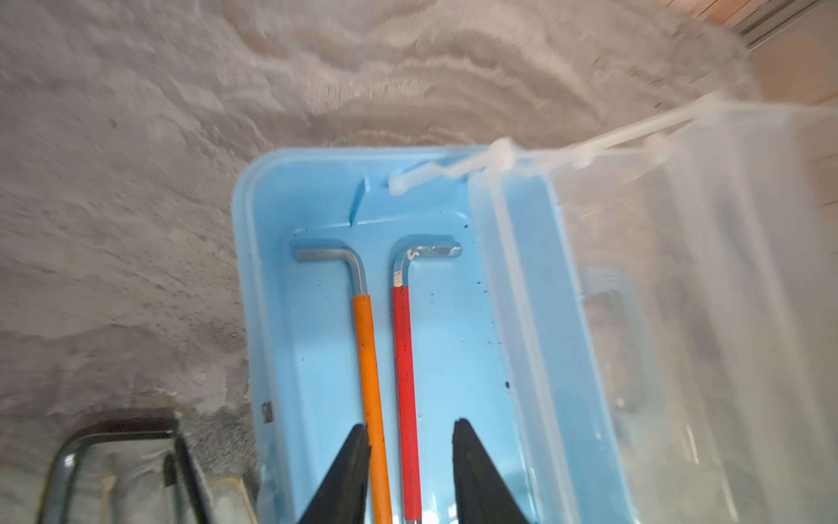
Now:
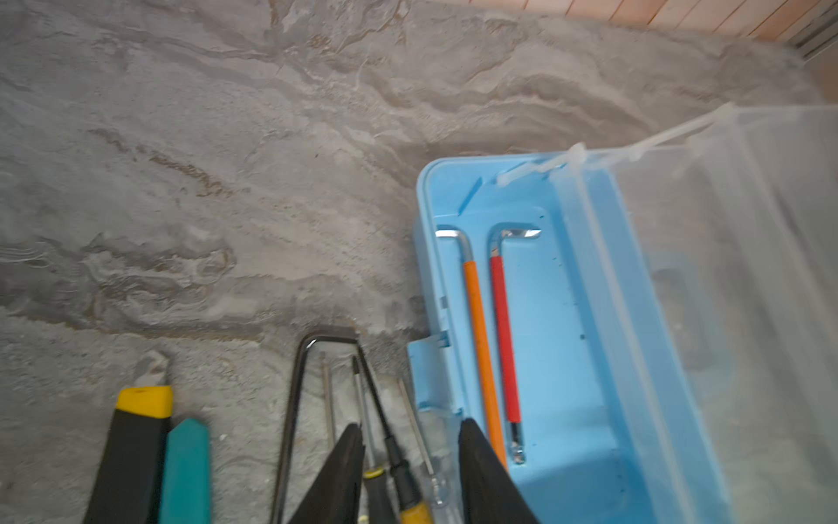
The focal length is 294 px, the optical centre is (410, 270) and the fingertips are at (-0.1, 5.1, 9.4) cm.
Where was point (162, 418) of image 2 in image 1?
out of view
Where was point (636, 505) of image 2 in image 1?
out of view
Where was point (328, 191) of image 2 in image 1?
[134, 186]
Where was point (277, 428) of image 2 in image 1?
out of view
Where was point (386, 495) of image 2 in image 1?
out of view
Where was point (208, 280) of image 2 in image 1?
out of view
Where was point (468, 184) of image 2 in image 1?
[349, 188]
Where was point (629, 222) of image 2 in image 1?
[567, 247]
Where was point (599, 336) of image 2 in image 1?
[520, 390]
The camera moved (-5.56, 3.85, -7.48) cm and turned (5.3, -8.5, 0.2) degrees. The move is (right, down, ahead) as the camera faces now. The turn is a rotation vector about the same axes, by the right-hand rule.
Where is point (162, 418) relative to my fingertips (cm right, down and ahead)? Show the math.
Match in image 1: out of view, so can't triangulate
Estimated depth: about 19.5 cm
Right of the camera: about -16.5 cm
Down from the camera: about 9.2 cm
Offset = (right, down, depth) - fingertips = (-16.5, 9.2, 19.5) - (-0.1, 5.1, 9.4) = (-16.4, 4.1, 10.1) cm
Between the fingers? no
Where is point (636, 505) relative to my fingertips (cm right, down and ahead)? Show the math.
Match in image 1: out of view, so can't triangulate
Estimated depth: about 22.9 cm
Right of the camera: about 17.8 cm
Down from the camera: about 17.1 cm
Offset = (right, down, depth) - fingertips = (17.8, 17.1, 22.9) - (-0.1, 5.1, 9.4) = (17.9, 12.0, 13.5) cm
Between the fingers? no
